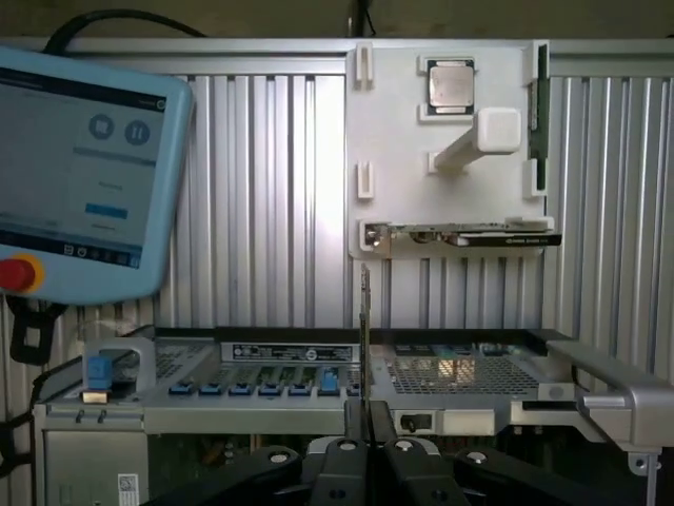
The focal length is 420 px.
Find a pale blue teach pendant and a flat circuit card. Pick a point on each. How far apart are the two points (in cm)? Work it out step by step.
Pale blue teach pendant: at (84, 169), depth ≈ 39.2 cm
Flat circuit card: at (464, 235), depth ≈ 34.6 cm
Offset across the image ≈ 35.4 cm
Depth offset = 39.2 - 34.6 = 4.6 cm
Straight-line distance = √(offset across the image² + depth offset²) = √(35.4² + 4.6²) = 35.7 cm
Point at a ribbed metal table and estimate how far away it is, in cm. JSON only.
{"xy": [264, 189], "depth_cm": 42.3}
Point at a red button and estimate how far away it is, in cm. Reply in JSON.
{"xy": [17, 274], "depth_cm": 37.5}
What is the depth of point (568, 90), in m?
0.42
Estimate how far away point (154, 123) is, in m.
0.39
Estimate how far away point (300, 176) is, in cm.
42.3
